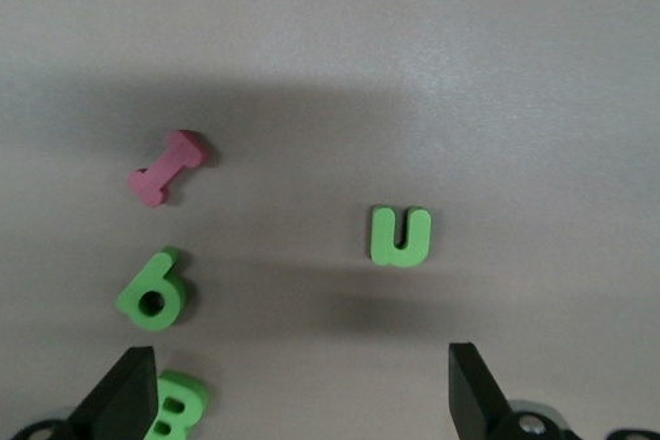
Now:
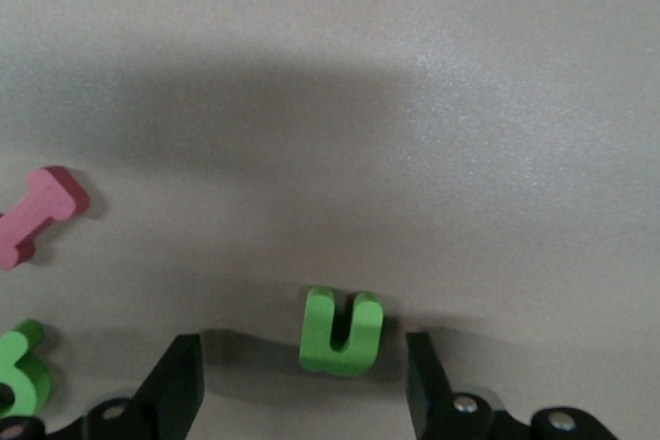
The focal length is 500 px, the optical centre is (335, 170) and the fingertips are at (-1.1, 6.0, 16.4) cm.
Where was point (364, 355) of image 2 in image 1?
[419, 251]
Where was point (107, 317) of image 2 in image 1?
[225, 240]
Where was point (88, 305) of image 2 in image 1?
[210, 234]
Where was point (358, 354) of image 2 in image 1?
[415, 250]
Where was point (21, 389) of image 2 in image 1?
[168, 296]
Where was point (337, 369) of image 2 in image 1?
[401, 262]
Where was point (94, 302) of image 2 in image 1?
[215, 232]
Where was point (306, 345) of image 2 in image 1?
[376, 246]
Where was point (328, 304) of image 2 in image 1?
[390, 215]
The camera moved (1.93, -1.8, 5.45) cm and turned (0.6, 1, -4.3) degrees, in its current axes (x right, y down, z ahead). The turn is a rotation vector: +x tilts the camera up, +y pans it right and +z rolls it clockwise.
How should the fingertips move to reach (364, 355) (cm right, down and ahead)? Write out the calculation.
Same point in image 1: (419, 251)
Lens distortion: small
Without the rotation = (419, 251) rotated by (-0.6, -1, 4.3) degrees = (404, 262)
Shift in y = 262 − 355 = -93 px
Pixels from centre = 262 − 170 = 92 px
Depth = (focal length × move down − pixels from centre × move ahead) ÷ shift = (500 × (-1.8) − 92 × 5.45) ÷ (-93) = (-900 − 501.4) ÷ (-93) = -1401.4 ÷ (-93) = 15.1 cm
Right of the camera = (x − centre x) × depth ÷ focal length = (364 − 335) × 15.1 ÷ 500 = 0.9 cm
Down from the camera = (y − centre y) × depth ÷ focal length = (355 − 170) × 15.1 ÷ 500 = 5.6 cm
Offset = (right, down, depth) − fingertips = (0.9, 5.6, 15.1) − (-1.1, 6.0, 16.4) = (2.0, -0.4, -1.3) cm
Between the fingers? yes
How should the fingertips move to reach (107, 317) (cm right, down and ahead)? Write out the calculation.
Same point in image 1: (225, 240)
Lens distortion: small
Without the rotation = (225, 240) rotated by (-0.6, -1, 4.3) degrees = (210, 237)
Shift in x = 210 − 107 = 103 px
Pixels from centre = 210 − 335 = -125 px
Depth = (focal length × move right − pixels from centre × move ahead) ÷ shift = (500 × 1.93 − (-125) × 5.45) ÷ 103 = (965 − (-681.25)) ÷ 103 = 1646.25 ÷ 103 = 16.0 cm
Right of the camera = (x − centre x) × depth ÷ focal length = (107 − 335) × 16.0 ÷ 500 = -7.3 cm
Down from the camera = (y − centre y) × depth ÷ focal length = (317 − 170) × 16.0 ÷ 500 = 4.7 cm
Offset = (right, down, depth) − fingertips = (-7.3, 4.7, 16.0) − (-1.1, 6.0, 16.4) = (-6.2, -1.3, -0.4) cm
Between the fingers? no
